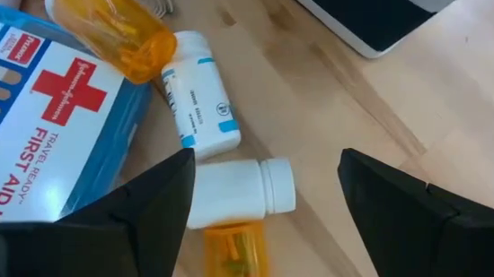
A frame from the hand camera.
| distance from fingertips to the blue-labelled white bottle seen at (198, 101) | 8.7 centimetres. |
